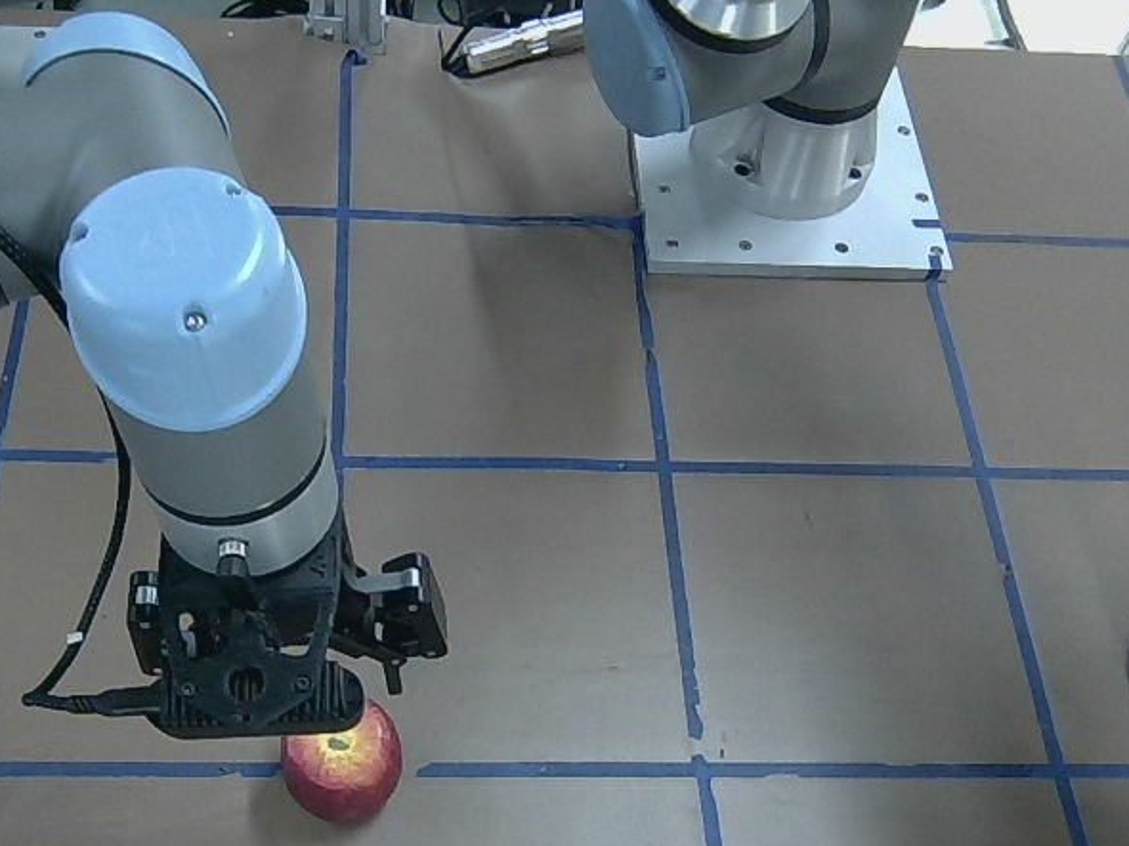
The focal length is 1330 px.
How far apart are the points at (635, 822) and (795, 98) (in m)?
0.566
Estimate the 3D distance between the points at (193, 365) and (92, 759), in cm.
48.5
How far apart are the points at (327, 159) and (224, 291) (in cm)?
74.1
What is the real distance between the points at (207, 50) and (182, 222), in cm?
82.4
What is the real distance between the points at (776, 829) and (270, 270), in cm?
56.0
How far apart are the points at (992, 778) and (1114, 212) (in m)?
0.560
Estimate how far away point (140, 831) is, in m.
0.829
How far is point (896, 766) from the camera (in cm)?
87.3
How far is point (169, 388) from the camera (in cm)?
43.4
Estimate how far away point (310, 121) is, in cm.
114.6
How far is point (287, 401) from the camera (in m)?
0.464
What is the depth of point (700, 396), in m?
1.020
